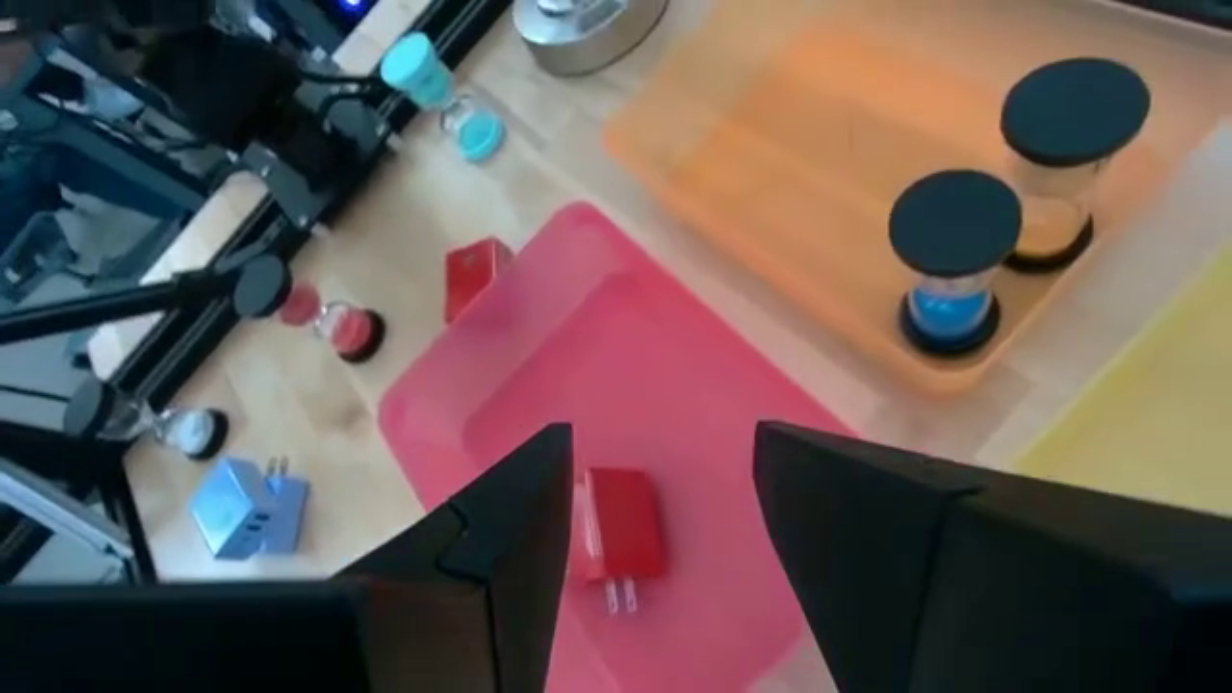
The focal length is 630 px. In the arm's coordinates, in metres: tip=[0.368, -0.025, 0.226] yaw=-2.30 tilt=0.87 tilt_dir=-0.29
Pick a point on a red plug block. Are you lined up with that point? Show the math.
Red plug block: at (620, 530)
Spot straight below the gripper: (854, 559)
Offset right in the image ≈ -0.107 m
Offset up in the image ≈ 0.015 m
Image right, in the arm's axes = (cos(yaw), sin(yaw)) = (cos(-2.30), sin(-2.30)) = (-0.666, -0.746)
Image up, in the arm's axes = (-sin(yaw), cos(yaw)) = (0.746, -0.666)
Move = offset right × image right + offset up × image up = -0.107 × (-0.666, -0.746) + 0.015 × (0.746, -0.666) = (0.082, 0.070) m
New position = tip + move = (0.368, -0.025) + (0.082, 0.070) = (0.450, 0.045) m
Distance to move = √(0.082² + 0.070²) = 0.108 m
Lined up (within 0.02 m)? 0.108 ≥ 0.02, so no
